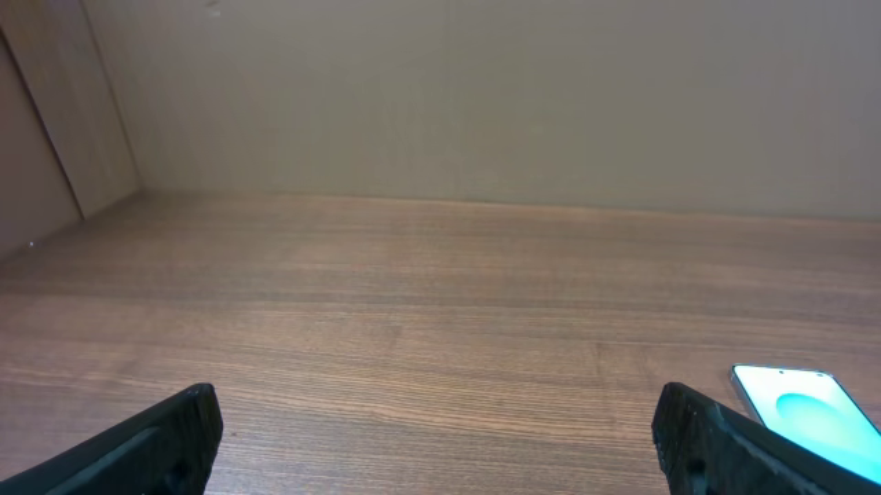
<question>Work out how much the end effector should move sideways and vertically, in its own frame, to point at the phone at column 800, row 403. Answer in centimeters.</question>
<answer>The gripper should go 25.1 cm right and 16.0 cm down.</answer>
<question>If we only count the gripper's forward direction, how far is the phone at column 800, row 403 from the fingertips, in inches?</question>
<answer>6.3 in along the approach axis.</answer>
